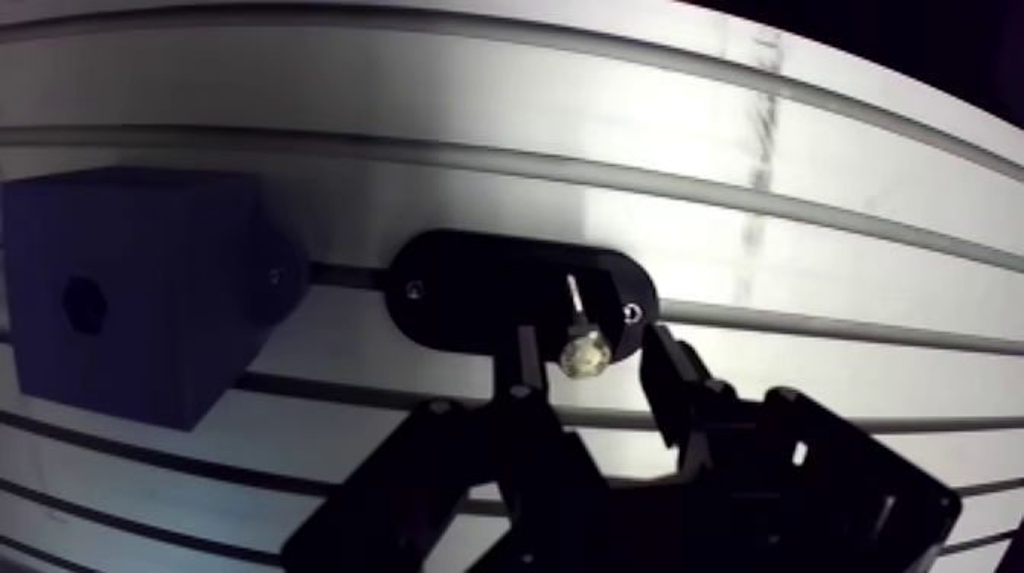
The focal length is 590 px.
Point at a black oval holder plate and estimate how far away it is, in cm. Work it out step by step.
Location: (474, 285)
Opposite edges: (386, 283), (657, 315)
Size in the image = sqrt((657 - 386)^2 + (315 - 283)^2) = 273 px
Actual size ≈ 10.3 cm
Depth = focal length * actual size / size in the image = 590 * 10.3 / 273 = 22.3 cm
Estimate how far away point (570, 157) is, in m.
0.21
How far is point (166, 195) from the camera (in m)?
0.14
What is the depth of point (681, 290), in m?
0.23
